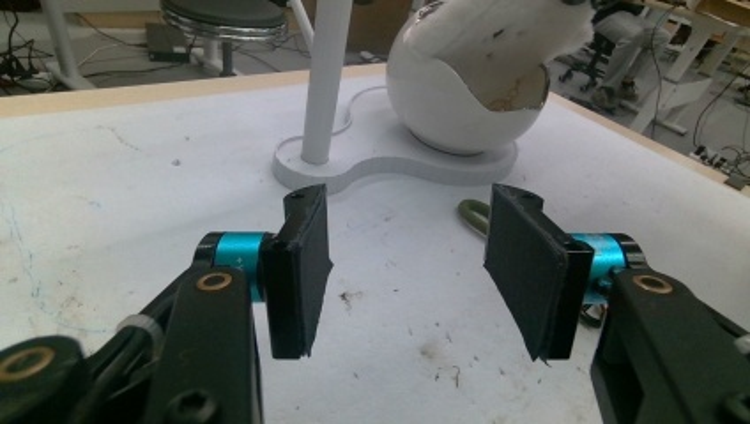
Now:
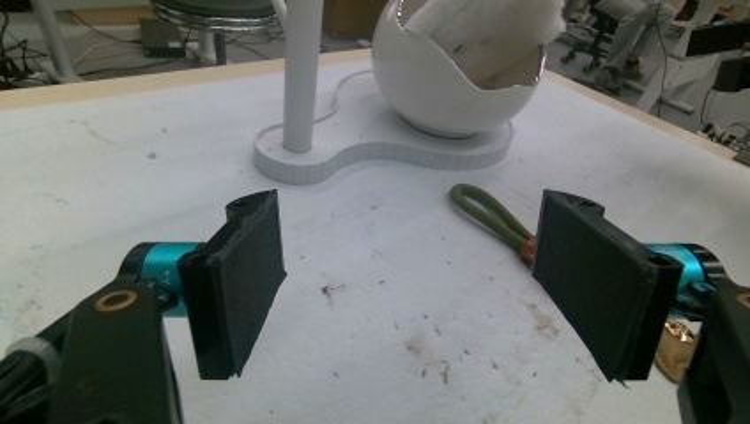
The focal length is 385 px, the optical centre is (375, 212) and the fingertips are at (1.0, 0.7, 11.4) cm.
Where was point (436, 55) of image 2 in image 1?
[447, 75]
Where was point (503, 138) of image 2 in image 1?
[508, 156]
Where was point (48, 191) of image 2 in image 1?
[81, 194]
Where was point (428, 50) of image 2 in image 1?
[441, 70]
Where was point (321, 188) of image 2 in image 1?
[337, 199]
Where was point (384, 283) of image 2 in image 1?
[398, 291]
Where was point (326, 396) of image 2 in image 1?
[347, 395]
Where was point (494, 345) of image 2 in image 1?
[501, 352]
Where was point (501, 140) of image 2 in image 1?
[506, 158]
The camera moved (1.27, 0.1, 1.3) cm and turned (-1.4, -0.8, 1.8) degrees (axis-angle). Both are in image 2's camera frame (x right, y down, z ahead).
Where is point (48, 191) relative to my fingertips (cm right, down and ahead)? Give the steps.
In image 1: (81, 194)
Lens distortion: small
Without the rotation = (81, 194) rotated by (1.4, 0.8, -1.8) degrees = (89, 194)
Shift in x = 89 - 48 = 41 px
Pixels from centre = 89 - 375 = -286 px
Depth = (focal length * move right - pixels from centre * move ahead) / shift = (385 * 1.27 - (-286) * 1.3) / 41 = (488.95 - (-371.8)) / 41 = 860.75 / 41 = 21.0 cm
Right of the camera ~ -18.0 cm
Down from the camera ~ -1.1 cm
From the fingertips = (right, down, depth) - fingertips = (-18.0, -1.1, 21.0) - (1.0, 0.7, 11.4) = (-19.0, -1.8, 9.6) cm
Between the fingers? no
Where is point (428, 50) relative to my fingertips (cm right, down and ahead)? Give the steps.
In image 1: (441, 70)
Lens distortion: small, but the shift is too small to rely on once the turn is undone
Estimated depth ~ 25.4 cm
Right of the camera = (x - centre x) * depth / focal length = (428 - 375) * 25.4 / 385 = 3.5 cm
Down from the camera = (y - centre y) * depth / focal length = (50 - 212) * 25.4 / 385 = -10.7 cm
From the fingertips = (right, down, depth) - fingertips = (3.5, -10.7, 25.4) - (1.0, 0.7, 11.4) = (2.5, -11.4, 14.0) cm
Between the fingers? no
